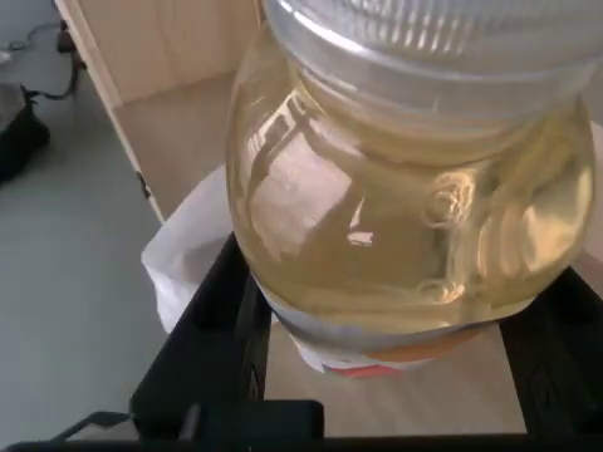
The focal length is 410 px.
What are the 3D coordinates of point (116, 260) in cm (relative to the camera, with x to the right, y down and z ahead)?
(-67.6, 12.6, 156.0)

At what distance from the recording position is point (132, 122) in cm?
82.2

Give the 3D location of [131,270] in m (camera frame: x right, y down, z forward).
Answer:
(-0.606, 0.159, 1.520)

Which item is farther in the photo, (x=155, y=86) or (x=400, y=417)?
(x=155, y=86)

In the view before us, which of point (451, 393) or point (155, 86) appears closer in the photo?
point (451, 393)

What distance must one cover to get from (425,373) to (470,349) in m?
0.060

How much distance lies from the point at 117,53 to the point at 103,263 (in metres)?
0.984

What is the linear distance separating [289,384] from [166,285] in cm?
17.4

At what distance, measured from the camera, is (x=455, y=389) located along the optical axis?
42.3 cm

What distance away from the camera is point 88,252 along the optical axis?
62.83 inches

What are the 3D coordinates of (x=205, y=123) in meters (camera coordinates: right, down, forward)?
(-0.182, -0.196, 0.798)

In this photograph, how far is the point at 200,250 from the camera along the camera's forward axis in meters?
0.560

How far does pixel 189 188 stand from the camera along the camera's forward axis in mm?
674

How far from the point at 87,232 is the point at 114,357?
0.605m

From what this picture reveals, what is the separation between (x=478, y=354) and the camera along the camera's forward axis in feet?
1.458

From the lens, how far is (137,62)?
31.27 inches

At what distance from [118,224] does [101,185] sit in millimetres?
281

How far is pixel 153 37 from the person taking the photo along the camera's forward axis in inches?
30.62

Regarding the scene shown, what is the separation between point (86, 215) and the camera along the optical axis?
5.692ft

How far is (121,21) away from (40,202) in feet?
4.378
